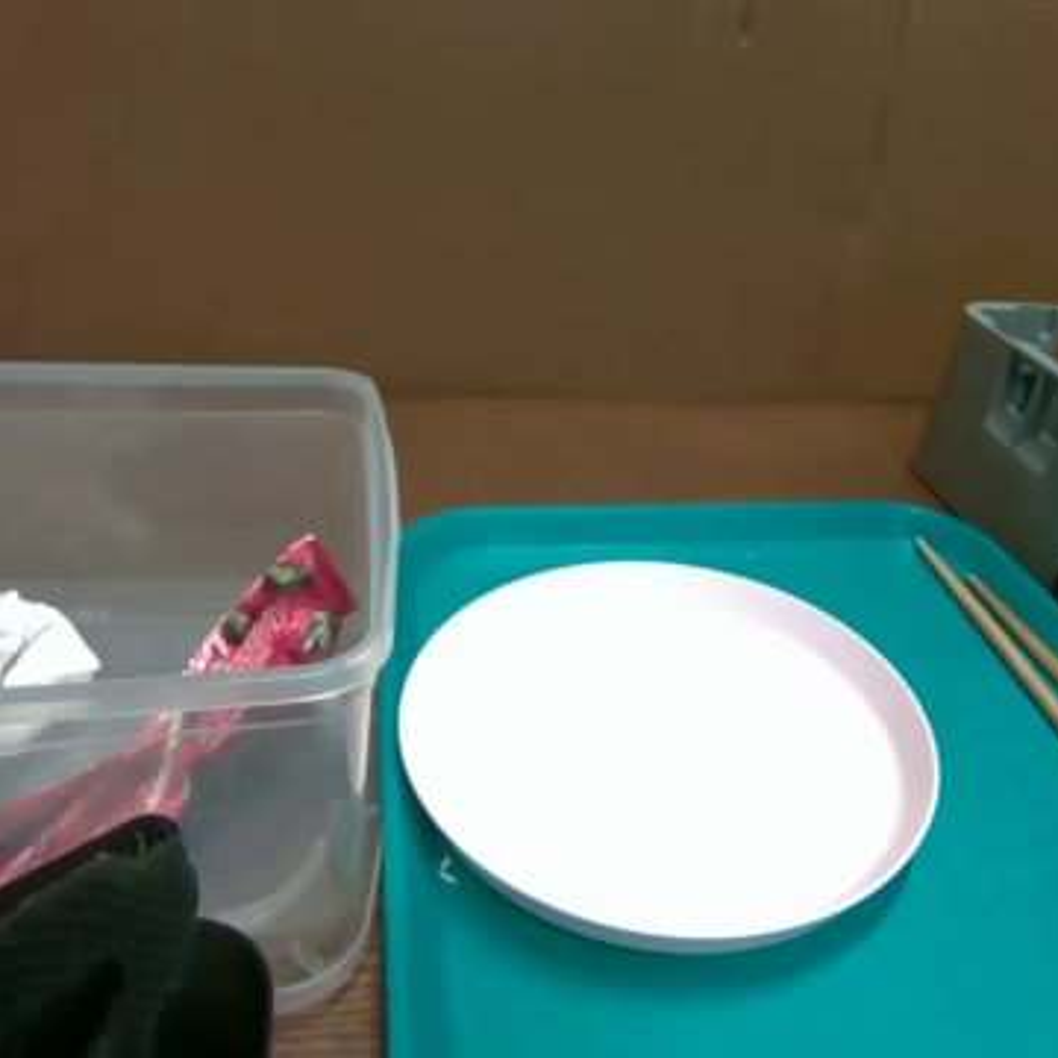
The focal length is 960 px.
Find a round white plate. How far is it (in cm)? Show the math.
Pixel: (668, 736)
Endpoints: (404, 756), (936, 756)
Span in pixels = 936 - 404 = 532 px
Actual span ≈ 17.9 cm
Depth = focal length * actual span / span in pixels = 960 * 17.9 / 532 = 32.3 cm
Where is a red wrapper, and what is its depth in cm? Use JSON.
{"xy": [277, 633], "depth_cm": 29.1}
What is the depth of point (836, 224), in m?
0.61
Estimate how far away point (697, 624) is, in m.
0.40
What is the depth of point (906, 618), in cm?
43.8
